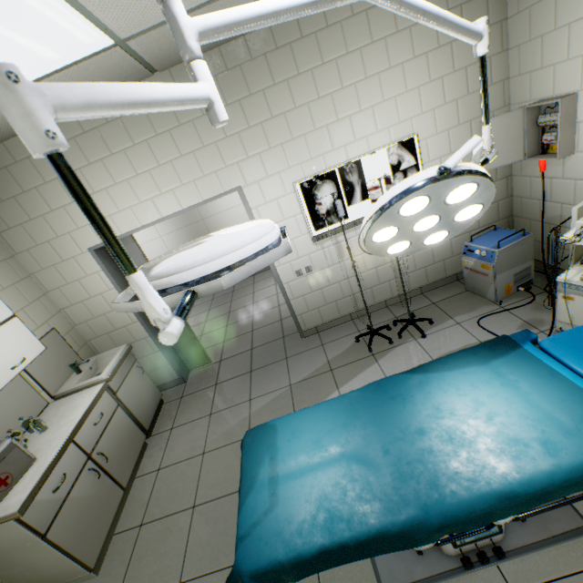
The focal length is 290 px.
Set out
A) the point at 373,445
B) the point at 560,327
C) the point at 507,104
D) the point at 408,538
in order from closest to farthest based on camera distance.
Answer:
the point at 408,538 → the point at 373,445 → the point at 560,327 → the point at 507,104

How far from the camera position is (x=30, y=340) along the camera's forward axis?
2.60 metres

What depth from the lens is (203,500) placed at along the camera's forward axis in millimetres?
2521

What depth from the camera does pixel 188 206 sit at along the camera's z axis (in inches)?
126

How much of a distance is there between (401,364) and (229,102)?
315 centimetres

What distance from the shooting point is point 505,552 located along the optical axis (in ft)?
5.24

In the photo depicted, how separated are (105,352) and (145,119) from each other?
264cm

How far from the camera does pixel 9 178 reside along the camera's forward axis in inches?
115

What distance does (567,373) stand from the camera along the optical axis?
1.45 metres

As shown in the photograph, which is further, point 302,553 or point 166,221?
point 166,221

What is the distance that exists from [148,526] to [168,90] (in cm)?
321

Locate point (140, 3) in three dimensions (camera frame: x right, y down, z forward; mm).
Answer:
(-862, -1648, 1666)

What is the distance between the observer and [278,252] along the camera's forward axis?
974mm

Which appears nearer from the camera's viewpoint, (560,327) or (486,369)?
(486,369)

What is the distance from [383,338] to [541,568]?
215cm

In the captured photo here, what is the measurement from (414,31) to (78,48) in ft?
9.32

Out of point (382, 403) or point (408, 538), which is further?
point (382, 403)

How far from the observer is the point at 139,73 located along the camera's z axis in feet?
8.31

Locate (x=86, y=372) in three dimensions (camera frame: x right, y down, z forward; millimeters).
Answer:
(-2306, 909, 3287)

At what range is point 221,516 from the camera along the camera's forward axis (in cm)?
235

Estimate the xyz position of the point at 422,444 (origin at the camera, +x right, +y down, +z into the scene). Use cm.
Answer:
(63, 74, 140)

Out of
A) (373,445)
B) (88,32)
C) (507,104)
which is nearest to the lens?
(373,445)

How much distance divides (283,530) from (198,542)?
1463 mm
